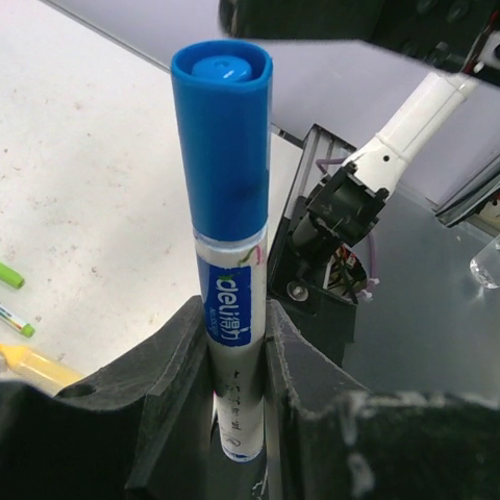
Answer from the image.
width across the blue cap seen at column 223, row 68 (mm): 13
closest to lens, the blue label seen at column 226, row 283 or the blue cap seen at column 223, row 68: blue cap
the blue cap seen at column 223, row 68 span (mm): 32
